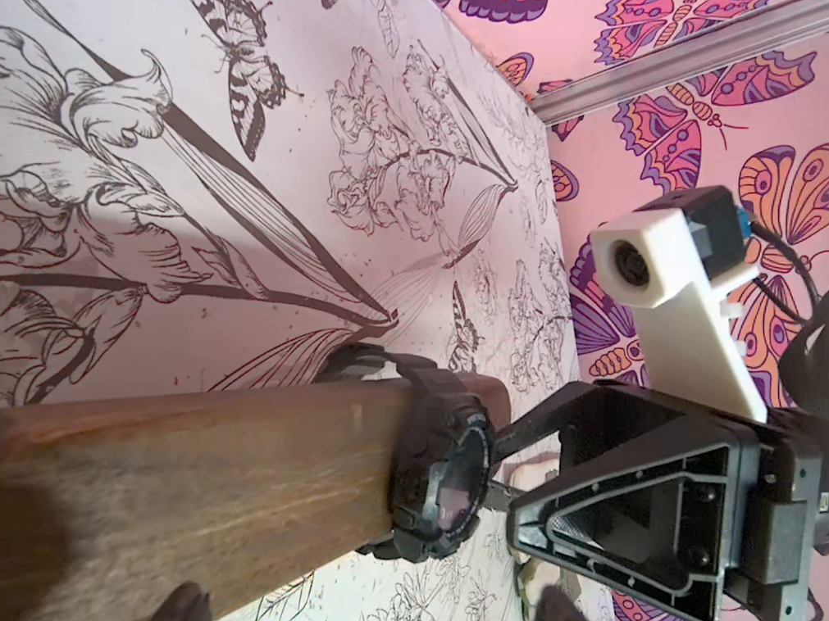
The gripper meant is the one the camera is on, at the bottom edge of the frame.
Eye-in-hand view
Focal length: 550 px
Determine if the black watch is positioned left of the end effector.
No
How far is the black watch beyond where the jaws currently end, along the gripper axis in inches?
3.0 in
